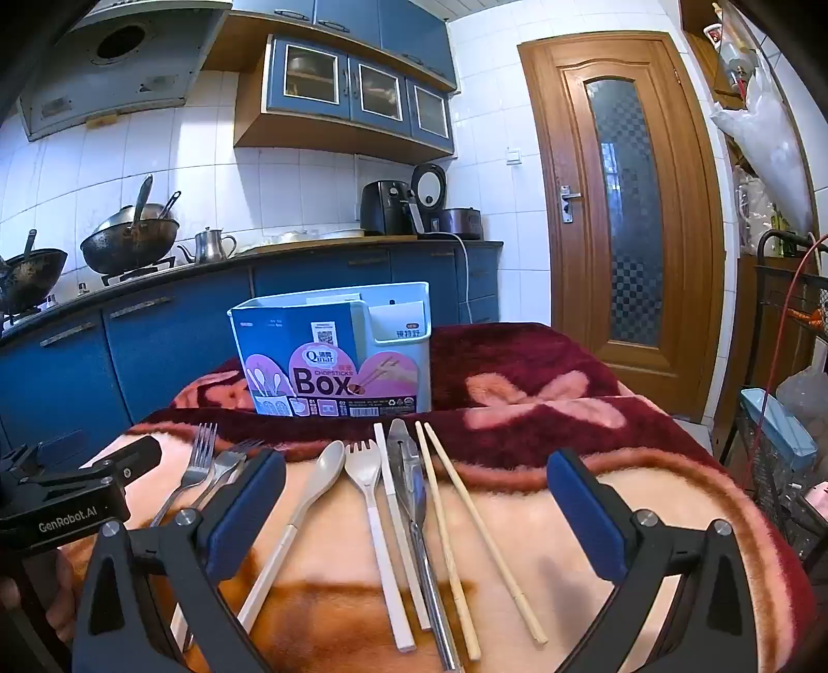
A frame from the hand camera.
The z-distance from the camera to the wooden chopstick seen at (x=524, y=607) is 9.4 cm.
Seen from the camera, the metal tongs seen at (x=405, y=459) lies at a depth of 21.0 cm.
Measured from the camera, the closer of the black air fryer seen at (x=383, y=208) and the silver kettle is the silver kettle.
